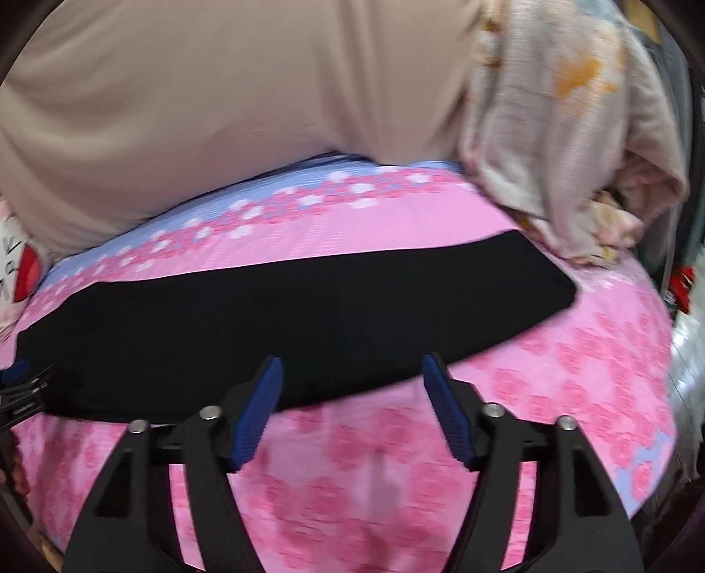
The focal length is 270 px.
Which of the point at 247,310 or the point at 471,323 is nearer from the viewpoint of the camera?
the point at 471,323

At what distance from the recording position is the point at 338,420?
0.620 ft

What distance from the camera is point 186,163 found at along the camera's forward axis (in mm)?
390

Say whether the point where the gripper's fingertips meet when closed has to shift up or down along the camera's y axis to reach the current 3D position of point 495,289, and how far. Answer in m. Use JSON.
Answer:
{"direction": "up", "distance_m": 0.036}

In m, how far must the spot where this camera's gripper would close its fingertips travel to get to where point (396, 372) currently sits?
0.092

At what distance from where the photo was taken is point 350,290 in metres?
0.274

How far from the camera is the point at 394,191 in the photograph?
42.5 cm

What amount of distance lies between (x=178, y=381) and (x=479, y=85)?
58.7 cm

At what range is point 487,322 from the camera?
0.223 m

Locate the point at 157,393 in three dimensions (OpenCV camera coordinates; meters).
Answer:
(-0.202, 0.108, 0.211)

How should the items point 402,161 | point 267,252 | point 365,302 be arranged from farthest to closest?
point 402,161
point 267,252
point 365,302

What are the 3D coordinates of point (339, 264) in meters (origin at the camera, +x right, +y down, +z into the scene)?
(-0.015, -0.027, 0.306)

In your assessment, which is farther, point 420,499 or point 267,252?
point 267,252

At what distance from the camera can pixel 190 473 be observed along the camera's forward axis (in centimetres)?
4.6

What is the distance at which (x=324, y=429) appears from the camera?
0.184 metres

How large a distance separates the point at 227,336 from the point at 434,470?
0.225 metres

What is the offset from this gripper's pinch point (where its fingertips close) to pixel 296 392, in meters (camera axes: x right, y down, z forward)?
(-0.046, 0.047, 0.075)

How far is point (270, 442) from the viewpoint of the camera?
0.180m

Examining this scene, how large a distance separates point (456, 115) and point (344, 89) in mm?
219

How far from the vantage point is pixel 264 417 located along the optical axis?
8.9cm

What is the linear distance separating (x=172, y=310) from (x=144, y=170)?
0.304 metres

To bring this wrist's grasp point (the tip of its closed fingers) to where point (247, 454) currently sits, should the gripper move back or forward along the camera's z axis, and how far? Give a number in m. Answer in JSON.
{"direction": "back", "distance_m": 0.061}

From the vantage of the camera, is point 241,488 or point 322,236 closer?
point 241,488

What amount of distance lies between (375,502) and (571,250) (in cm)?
41.6

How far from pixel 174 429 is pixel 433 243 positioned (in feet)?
1.050

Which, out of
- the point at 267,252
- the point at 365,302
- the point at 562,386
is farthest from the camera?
the point at 267,252

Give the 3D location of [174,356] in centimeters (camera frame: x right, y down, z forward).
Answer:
(-19.3, 7.3, 24.2)
